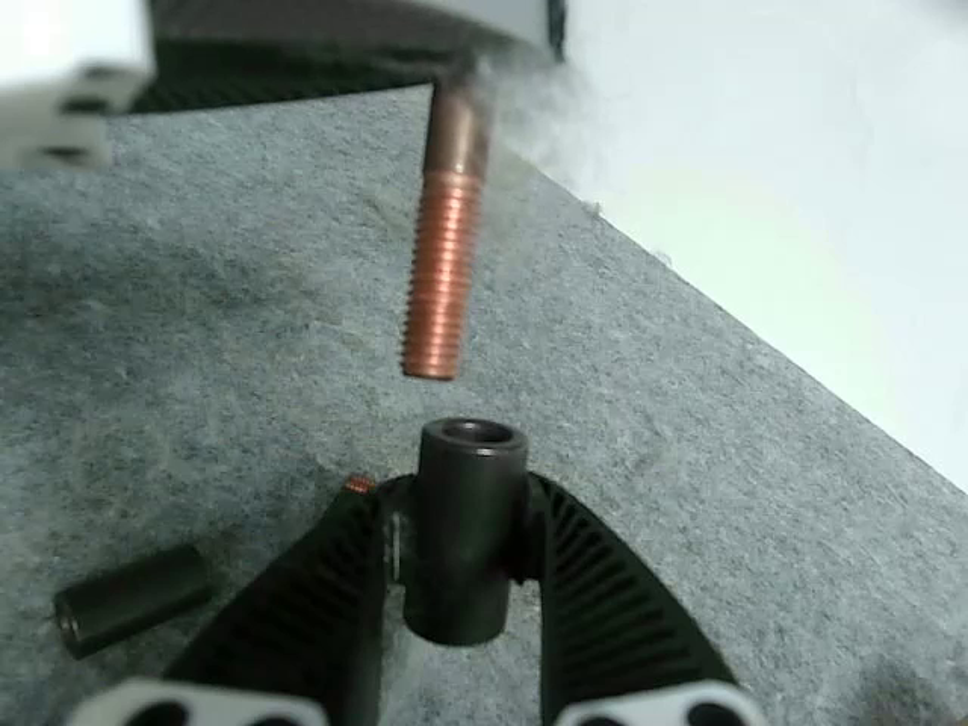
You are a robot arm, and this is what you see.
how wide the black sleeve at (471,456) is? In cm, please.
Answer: The estimated width of the black sleeve at (471,456) is 1.9 cm.
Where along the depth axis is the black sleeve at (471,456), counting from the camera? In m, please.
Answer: Measured from the camera, the black sleeve at (471,456) is 0.116 m away.
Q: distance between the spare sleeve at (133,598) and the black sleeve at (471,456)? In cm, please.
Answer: The distance from the spare sleeve at (133,598) to the black sleeve at (471,456) is 12.0 cm.
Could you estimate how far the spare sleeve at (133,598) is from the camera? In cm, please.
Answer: Seen from the camera, the spare sleeve at (133,598) lies at a depth of 18.0 cm.
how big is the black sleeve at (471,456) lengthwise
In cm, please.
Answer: The actual length of the black sleeve at (471,456) is close to 4.1 cm.
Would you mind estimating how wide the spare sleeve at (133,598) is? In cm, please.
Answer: From the image, the width of the spare sleeve at (133,598) is estimated at 1.9 cm.
